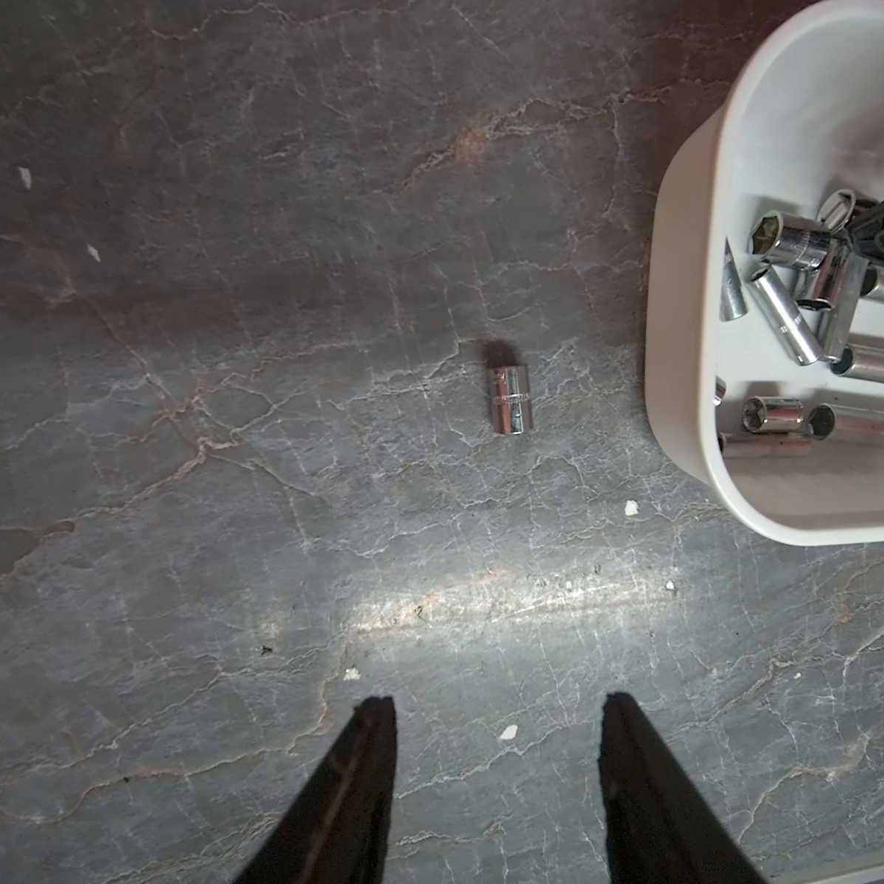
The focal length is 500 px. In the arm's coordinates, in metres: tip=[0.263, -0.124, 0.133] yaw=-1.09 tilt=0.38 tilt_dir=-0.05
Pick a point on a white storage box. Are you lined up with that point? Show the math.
White storage box: pixel (867, 78)
Where the gripper would land: (439, 520)
Offset right in the image ≈ 0.156 m
Offset up in the image ≈ 0.160 m
Image right, in the arm's axes = (cos(yaw), sin(yaw)) = (cos(-1.09), sin(-1.09)) = (0.462, -0.887)
Image up, in the arm's axes = (-sin(yaw), cos(yaw)) = (0.887, 0.462)
Move = offset right × image right + offset up × image up = 0.156 × (0.462, -0.887) + 0.160 × (0.887, 0.462) = (0.214, -0.064) m
Goal = tip + move = (0.263, -0.124) + (0.214, -0.064) = (0.477, -0.188) m
Length of the move = √(0.214² + (-0.064)²) = 0.223 m
Lined up (within 0.02 m)? 0.223 ≥ 0.02, so no
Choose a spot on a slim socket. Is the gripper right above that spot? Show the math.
Slim socket: pixel (867, 363)
Where the gripper would land: (439, 520)
Offset right in the image ≈ 0.200 m
Offset up in the image ≈ 0.063 m
Image right, in the arm's axes = (cos(yaw), sin(yaw)) = (cos(-1.09), sin(-1.09)) = (0.462, -0.887)
Image up, in the arm's axes = (-sin(yaw), cos(yaw)) = (0.887, 0.462)
Move = offset right × image right + offset up × image up = 0.200 × (0.462, -0.887) + 0.063 × (0.887, 0.462) = (0.148, -0.148) m
Goal = tip + move = (0.263, -0.124) + (0.148, -0.148) = (0.411, -0.272) m
Length of the move = √(0.148² + (-0.148)²) = 0.209 m
Lined up (within 0.02 m)? 0.209 ≥ 0.02, so no
